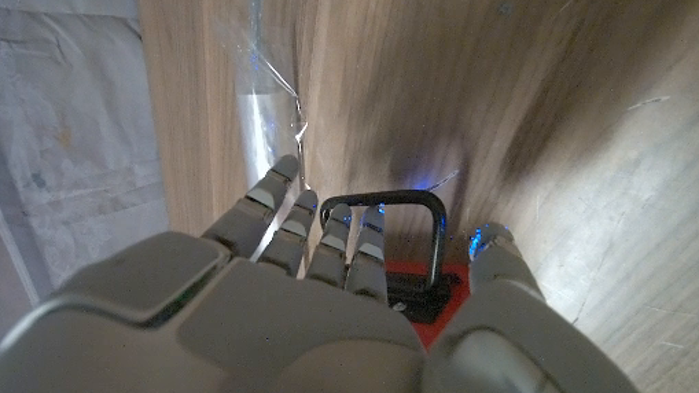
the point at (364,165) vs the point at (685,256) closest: point at (685,256)
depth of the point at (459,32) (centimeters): 17.0
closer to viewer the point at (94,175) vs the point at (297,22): point at (297,22)
